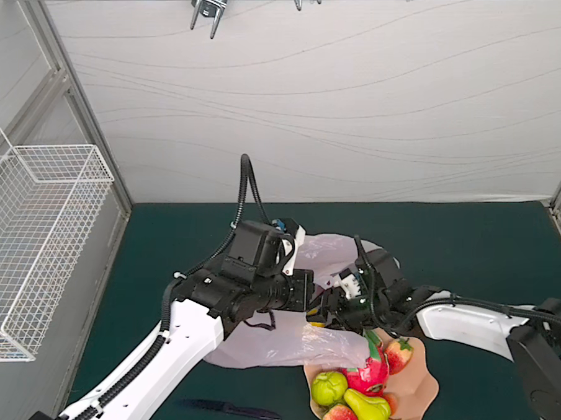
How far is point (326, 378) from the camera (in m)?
0.833
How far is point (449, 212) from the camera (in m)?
1.243
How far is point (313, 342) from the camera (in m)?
0.754
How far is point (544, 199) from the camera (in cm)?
127.9
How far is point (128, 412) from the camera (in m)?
0.438
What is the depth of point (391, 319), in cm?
73.5
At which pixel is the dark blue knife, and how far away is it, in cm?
(264, 414), 87.2 cm
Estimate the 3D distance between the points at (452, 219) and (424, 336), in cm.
60.0
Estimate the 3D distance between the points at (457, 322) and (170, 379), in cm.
37.4
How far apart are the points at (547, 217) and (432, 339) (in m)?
0.748
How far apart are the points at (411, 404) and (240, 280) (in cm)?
44.8
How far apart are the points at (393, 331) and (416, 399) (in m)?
0.225
